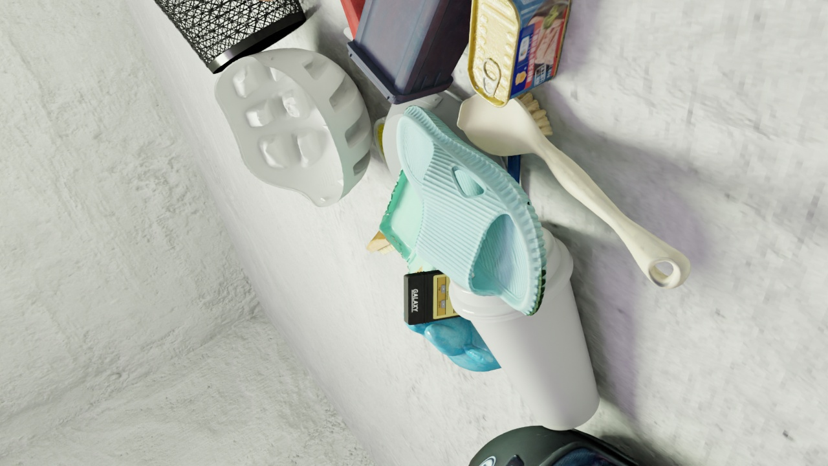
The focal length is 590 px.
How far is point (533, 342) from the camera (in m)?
0.584
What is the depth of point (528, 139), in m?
0.446
